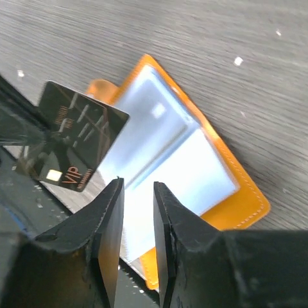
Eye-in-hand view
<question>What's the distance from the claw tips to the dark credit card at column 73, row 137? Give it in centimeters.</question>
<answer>Approximately 6cm.</answer>
